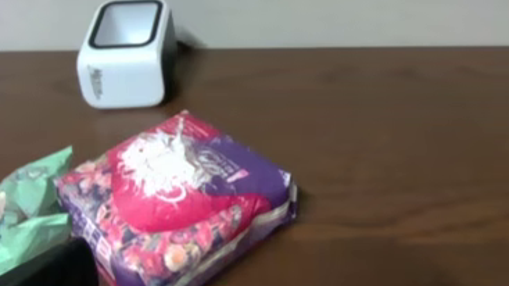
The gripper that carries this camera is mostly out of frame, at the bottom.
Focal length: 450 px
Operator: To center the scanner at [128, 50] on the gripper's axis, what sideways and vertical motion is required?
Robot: Go 0.187 meters left and 0.061 meters down.
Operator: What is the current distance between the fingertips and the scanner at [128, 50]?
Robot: About 0.413 meters straight-line.
